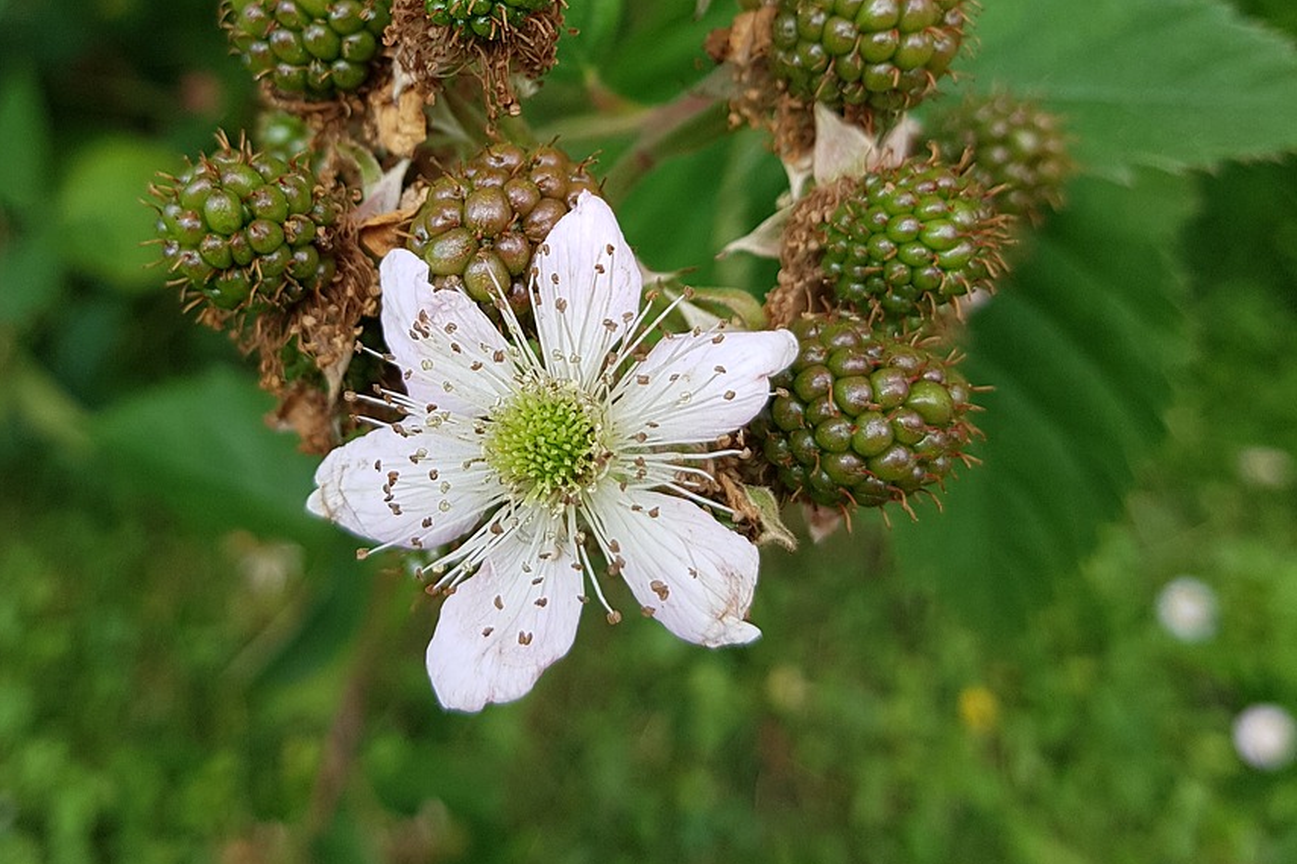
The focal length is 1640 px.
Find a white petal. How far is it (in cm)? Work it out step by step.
Pixel: (508, 621)
Endpoints: (447, 706), (568, 538)
Apparent size = sqrt((568 - 447)**2 + (706 - 538)**2) = 207 px
Actual size ~ 1.3 cm
Distance from the camera = focal length * actual size / apparent size = 1640 * 1.3 / 207 = 10.3 cm
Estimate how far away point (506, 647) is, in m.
0.10
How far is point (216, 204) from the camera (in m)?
0.10
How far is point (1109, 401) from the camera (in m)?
0.15
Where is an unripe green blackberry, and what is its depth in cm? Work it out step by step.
Pixel: (864, 418)
Endpoints: (754, 422), (971, 413)
Apparent size = sqrt((971 - 754)**2 + (422 - 413)**2) = 217 px
Actual size ~ 1.3 cm
Distance from the camera = focal length * actual size / apparent size = 1640 * 1.3 / 217 = 9.8 cm
